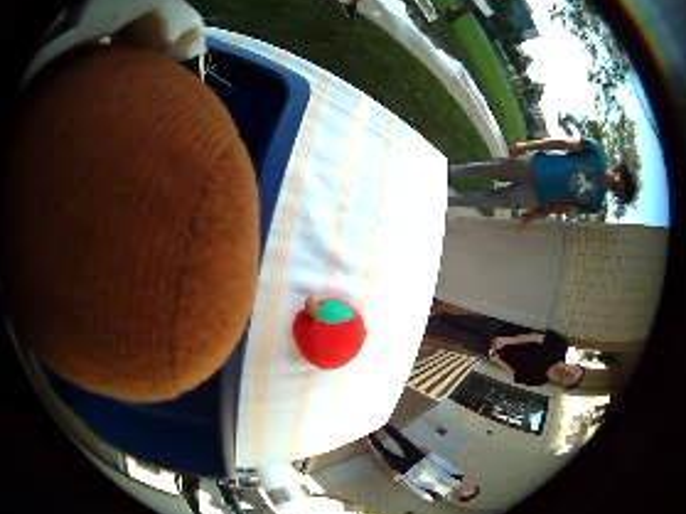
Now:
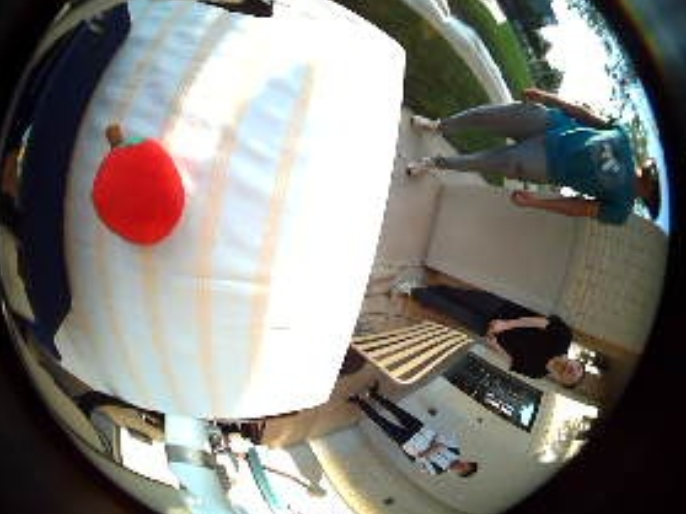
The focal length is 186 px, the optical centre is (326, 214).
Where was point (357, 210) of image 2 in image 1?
[422, 295]
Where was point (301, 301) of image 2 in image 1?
[390, 357]
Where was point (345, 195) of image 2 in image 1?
[417, 289]
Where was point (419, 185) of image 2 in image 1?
hidden
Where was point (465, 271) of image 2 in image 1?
[465, 299]
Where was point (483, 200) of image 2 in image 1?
[476, 232]
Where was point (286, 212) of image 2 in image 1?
[391, 310]
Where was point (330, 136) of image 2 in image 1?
[413, 254]
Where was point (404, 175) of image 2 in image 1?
hidden
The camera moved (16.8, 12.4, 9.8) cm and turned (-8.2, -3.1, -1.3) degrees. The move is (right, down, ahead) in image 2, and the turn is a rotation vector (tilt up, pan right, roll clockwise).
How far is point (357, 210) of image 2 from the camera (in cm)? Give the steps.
Match in image 1: (422, 295)
Lens distortion: too large to triangulate
Depth ≈ 24.5 cm
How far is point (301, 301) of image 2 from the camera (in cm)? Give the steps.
Match in image 1: (390, 357)
Lens distortion: too large to triangulate
Depth ≈ 22.5 cm
